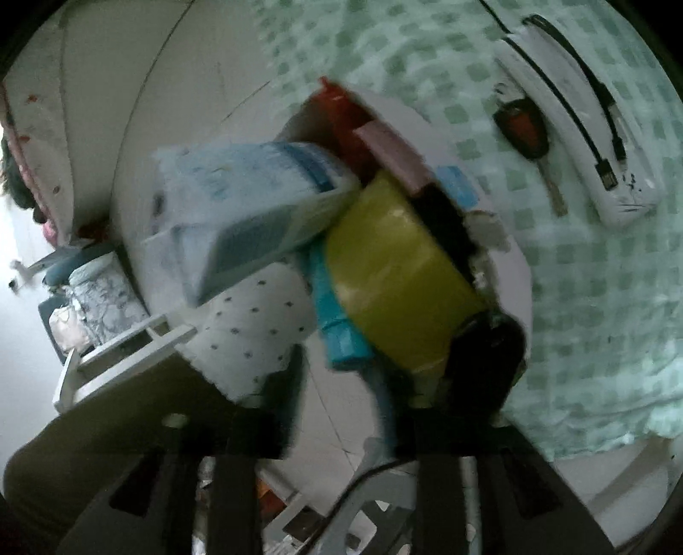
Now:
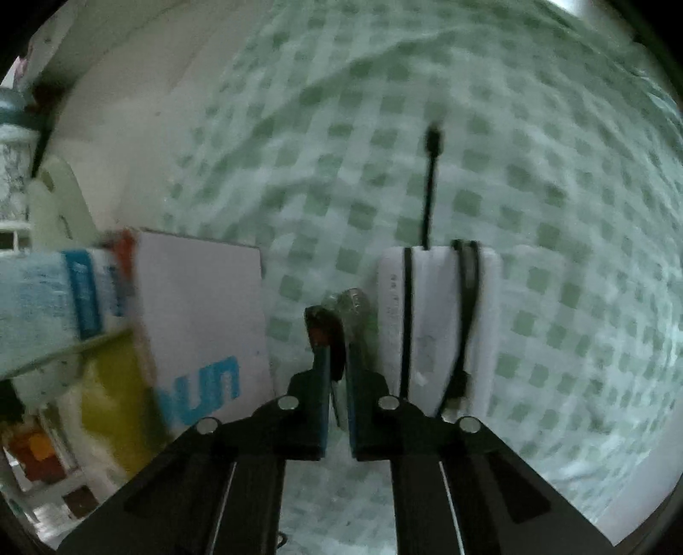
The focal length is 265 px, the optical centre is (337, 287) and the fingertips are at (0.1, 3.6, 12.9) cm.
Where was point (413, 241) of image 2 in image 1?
[502, 35]
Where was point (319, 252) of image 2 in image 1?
[454, 79]
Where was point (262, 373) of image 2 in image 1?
[480, 189]
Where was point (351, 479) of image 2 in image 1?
[597, 261]
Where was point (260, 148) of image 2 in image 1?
[353, 51]
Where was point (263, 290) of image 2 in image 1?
[436, 128]
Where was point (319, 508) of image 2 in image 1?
[582, 329]
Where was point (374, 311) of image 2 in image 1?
[519, 90]
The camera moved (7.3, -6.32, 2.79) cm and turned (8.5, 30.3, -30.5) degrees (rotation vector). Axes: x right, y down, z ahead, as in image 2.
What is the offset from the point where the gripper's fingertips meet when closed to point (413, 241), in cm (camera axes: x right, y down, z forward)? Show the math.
In image 1: (502, 35)
Lens distortion: too large to triangulate
Estimated depth ~ 14.7 cm
Right of the camera ~ 4.4 cm
Down from the camera ~ -2.7 cm
Offset = (right, down, depth) - fingertips = (4.4, -2.7, 14.7) - (0.1, 3.6, 12.9) = (4.3, -6.3, 1.8) cm
Between the fingers? no
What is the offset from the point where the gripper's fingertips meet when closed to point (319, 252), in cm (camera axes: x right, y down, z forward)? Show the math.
In image 1: (454, 79)
Lens distortion: too large to triangulate
Estimated depth ~ 16.0 cm
Right of the camera = (x - centre x) * depth / focal length = (319 - 337) * 16.0 / 265 = -1.1 cm
Down from the camera = (y - centre y) * depth / focal length = (252 - 287) * 16.0 / 265 = -2.1 cm
Offset = (right, down, depth) - fingertips = (-1.1, -2.1, 16.0) - (0.1, 3.6, 12.9) = (-1.2, -5.7, 3.1) cm
Between the fingers? no
